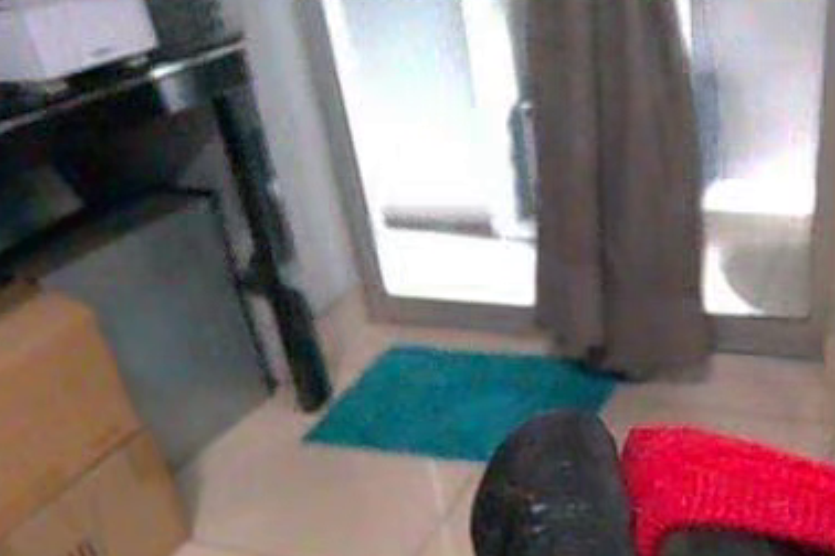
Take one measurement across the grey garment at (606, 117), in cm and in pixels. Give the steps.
Actual size ≈ 24.3 cm
Endpoints: (535, 122), (693, 113)
Apparent size = √((693 - 535)² + (122 - 113)²) = 158 px
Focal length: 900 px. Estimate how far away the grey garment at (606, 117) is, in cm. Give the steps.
Distance from the camera = focal length × actual size / apparent size = 900 × 24.3 / 158 = 138.4 cm
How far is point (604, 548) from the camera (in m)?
0.066
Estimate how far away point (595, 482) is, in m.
0.073
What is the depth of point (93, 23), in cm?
117.0
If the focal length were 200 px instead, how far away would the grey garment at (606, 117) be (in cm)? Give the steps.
Distance from the camera = focal length × actual size / apparent size = 200 × 24.3 / 158 = 30.8 cm
